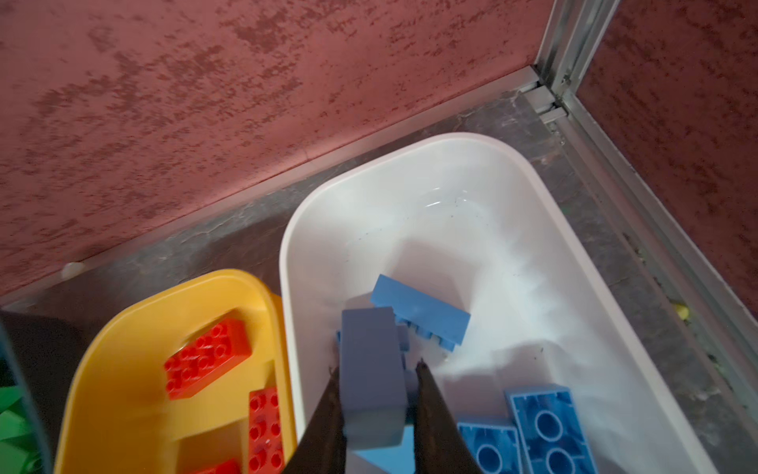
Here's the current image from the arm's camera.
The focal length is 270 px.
Question: In relation to the red lego seen at (x=219, y=349), is the white tub seen at (x=446, y=216) right or left in the image?
A) left
B) right
Answer: B) right

Question: Which direction on screen, down or up, brings the orange-yellow tub seen at (x=130, y=431) to the white tub seen at (x=446, y=216)?
A) up
B) down
Answer: A) up

Question: If the fingers spread to 0.08 m, is the red lego seen at (x=219, y=349) too wide for them?
A) No
B) Yes
Answer: A) No

Question: Which horizontal direction does the orange-yellow tub seen at (x=130, y=431) take toward the white tub seen at (x=446, y=216) in this image, right or left?
A) left
B) right
Answer: B) right

Question: To get to the white tub seen at (x=446, y=216), does the red lego seen at (x=219, y=349) need to travel up or down in the frame?
A) down
B) up
Answer: B) up

